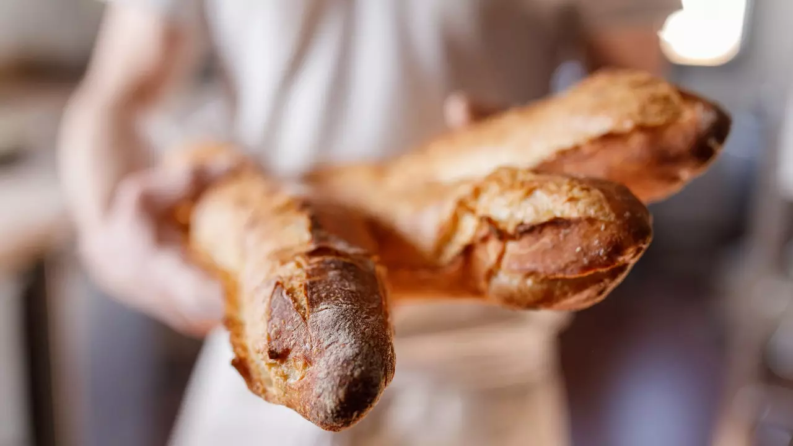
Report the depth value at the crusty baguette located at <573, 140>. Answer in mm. 547 mm
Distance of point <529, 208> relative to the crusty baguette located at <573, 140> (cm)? 8.6 cm
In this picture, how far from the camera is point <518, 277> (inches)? 19.5 in
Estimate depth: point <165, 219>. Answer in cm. 67.4 cm
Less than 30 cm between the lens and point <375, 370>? no
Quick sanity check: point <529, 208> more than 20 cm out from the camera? yes
